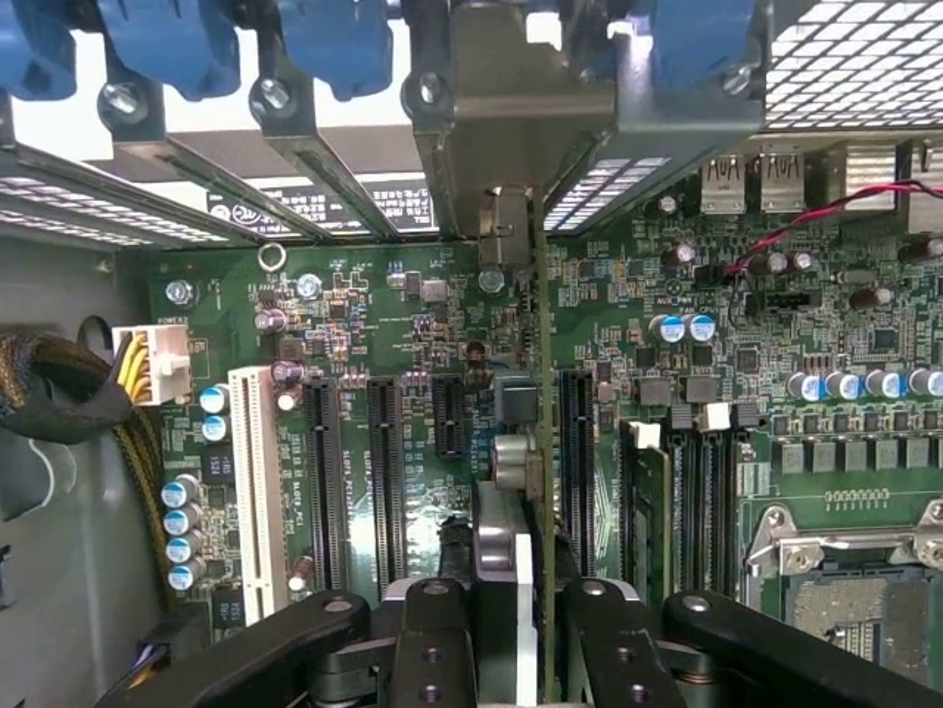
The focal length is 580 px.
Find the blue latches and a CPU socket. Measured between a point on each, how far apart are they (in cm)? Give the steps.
Blue latches: pixel (333, 44), depth ≈ 6.5 cm
CPU socket: pixel (855, 589), depth ≈ 19.4 cm
Offset in the image plane ≈ 18.4 cm
Depth offset = 19.4 - 6.5 = 12.9 cm
Total distance = sqrt(offset in the image plane^2 + depth offset^2) = sqrt(18.4^2 + 12.9^2) = 22.5 cm
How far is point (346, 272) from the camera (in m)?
0.186
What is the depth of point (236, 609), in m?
0.189
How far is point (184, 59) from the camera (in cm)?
6.5
